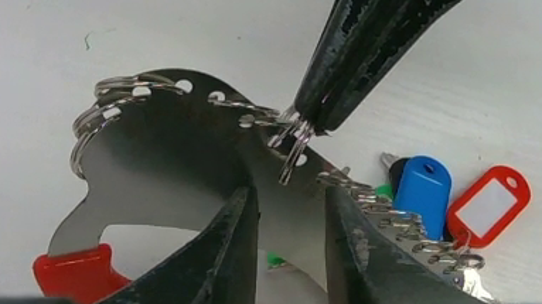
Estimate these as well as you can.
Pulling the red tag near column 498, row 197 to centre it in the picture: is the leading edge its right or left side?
left
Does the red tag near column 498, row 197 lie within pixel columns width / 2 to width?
yes
